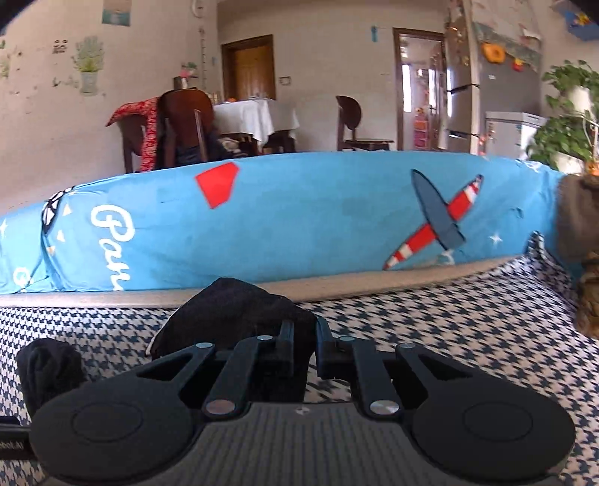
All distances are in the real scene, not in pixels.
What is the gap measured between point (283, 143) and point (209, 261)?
84.50 inches

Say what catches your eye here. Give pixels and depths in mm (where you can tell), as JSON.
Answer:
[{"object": "black garment", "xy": [232, 310]}, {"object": "white cloth", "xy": [255, 115], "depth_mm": 1593}, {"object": "blue printed cushion", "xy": [299, 224], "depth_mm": 351}, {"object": "seat", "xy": [449, 328], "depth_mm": 268}, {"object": "potted plant", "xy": [568, 123]}, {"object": "fridge", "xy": [498, 93], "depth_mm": 1239}]

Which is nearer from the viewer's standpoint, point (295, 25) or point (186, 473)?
point (186, 473)

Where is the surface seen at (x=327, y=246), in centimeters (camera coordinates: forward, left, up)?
(35.8, -3.3, 1.6)

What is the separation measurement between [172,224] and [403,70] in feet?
13.537

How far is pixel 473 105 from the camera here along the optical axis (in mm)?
1355

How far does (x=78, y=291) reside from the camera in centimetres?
35.2

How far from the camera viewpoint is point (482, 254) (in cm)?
36.6

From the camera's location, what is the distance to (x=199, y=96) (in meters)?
1.142

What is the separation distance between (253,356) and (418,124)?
4.360 m

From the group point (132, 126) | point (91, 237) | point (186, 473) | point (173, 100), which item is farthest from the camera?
point (132, 126)

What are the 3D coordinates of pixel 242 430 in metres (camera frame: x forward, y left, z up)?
(0.048, 0.012, -0.034)

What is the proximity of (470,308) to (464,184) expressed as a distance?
0.180 meters

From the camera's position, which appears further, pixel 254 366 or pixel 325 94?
pixel 325 94

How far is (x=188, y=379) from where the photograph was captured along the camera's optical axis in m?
0.064

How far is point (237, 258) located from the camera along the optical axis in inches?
14.03

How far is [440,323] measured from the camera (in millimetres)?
277

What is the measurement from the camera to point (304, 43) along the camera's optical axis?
300.8 cm
